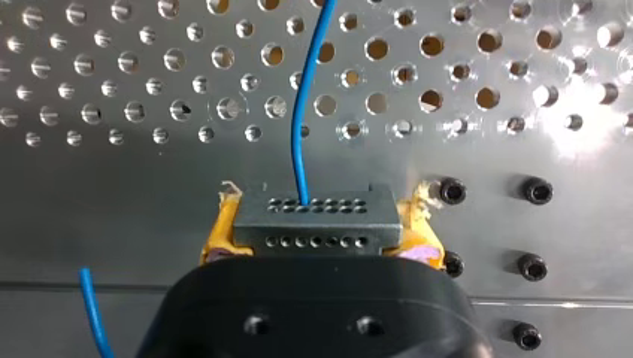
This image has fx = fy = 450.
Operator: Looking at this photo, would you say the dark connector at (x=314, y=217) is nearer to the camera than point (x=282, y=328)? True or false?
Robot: false
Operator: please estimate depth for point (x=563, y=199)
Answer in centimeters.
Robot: 17.0
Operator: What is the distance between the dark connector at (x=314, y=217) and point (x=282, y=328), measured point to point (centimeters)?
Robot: 4.8
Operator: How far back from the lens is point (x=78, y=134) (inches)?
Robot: 7.7
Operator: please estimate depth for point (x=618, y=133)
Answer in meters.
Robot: 0.163
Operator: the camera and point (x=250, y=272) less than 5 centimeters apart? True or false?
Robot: false
